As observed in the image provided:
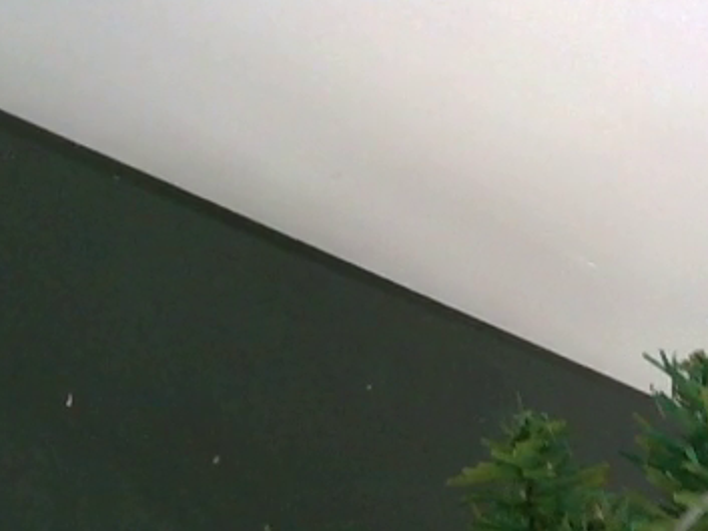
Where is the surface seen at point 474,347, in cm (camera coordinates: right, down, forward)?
(9.5, 6.5, 61.5)

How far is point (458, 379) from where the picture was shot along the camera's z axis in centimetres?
58.2

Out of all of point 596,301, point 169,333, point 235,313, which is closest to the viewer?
point 169,333

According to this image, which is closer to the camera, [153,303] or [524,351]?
[153,303]

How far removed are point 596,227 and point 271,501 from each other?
0.317 m

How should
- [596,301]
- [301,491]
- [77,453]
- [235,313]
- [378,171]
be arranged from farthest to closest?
[596,301] > [378,171] > [235,313] > [301,491] > [77,453]

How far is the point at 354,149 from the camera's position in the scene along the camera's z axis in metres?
0.564

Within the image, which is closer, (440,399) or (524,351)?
(440,399)

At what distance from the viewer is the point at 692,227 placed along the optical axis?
58.0 centimetres

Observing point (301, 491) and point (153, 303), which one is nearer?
point (301, 491)

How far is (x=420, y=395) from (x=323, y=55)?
0.238 meters

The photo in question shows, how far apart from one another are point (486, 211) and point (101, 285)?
27.7cm

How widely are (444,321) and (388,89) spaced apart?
189 millimetres

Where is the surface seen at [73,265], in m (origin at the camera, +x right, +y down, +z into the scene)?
(-0.171, 0.001, 0.490)

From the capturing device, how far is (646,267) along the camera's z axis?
2.005 feet

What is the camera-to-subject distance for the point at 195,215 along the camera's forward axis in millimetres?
567

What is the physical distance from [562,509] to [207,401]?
0.973 ft

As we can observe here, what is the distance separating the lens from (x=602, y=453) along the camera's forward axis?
1.982 feet

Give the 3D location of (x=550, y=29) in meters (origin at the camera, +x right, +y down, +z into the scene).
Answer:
(0.121, -0.145, 0.491)

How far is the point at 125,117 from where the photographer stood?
56.5 centimetres

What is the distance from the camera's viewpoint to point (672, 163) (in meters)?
0.545

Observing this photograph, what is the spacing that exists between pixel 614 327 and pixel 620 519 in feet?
1.654

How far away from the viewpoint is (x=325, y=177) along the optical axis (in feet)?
1.912
